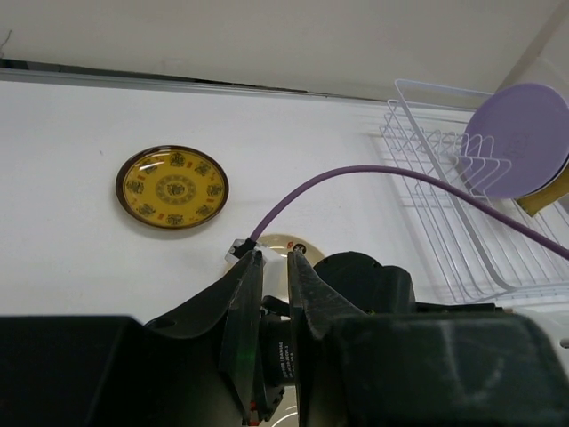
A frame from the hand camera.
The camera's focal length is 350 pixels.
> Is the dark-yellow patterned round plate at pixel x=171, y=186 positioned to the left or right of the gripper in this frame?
left
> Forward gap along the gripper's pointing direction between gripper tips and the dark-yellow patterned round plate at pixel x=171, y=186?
0.251 metres
